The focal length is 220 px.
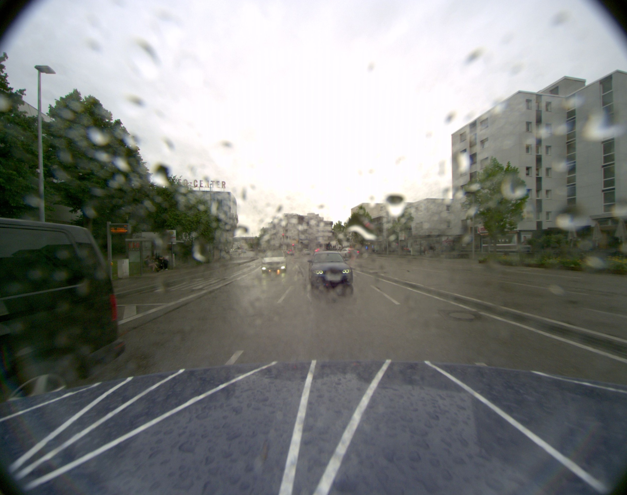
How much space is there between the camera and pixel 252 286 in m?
10.3

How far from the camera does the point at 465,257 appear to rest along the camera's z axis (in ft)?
78.9

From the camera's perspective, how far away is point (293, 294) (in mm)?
8089

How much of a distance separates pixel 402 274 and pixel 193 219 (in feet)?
67.2

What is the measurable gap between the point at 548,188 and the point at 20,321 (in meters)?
42.0

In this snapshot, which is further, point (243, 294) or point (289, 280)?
point (289, 280)

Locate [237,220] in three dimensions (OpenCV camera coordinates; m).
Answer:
(-15.75, -5.94, 44.76)

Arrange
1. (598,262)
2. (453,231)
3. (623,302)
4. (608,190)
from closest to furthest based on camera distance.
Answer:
(623,302), (598,262), (608,190), (453,231)

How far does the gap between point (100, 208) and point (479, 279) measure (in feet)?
102

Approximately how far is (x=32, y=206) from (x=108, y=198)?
6920mm

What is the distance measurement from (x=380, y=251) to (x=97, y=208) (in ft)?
156

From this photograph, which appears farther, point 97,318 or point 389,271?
point 389,271

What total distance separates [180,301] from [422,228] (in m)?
38.1

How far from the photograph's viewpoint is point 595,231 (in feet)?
66.1

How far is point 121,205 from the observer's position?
78.2 feet

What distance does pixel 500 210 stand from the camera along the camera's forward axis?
19257 mm

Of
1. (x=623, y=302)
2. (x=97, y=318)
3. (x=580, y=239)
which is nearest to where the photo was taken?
(x=97, y=318)

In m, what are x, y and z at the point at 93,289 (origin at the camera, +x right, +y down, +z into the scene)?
(-2.42, 0.43, 2.40)

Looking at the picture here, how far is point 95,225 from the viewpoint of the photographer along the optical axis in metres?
21.4

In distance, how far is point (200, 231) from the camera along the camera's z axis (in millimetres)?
26515

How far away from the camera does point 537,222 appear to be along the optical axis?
27.6 meters

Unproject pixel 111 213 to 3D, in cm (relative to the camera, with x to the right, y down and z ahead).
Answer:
(-2101, -381, 2276)
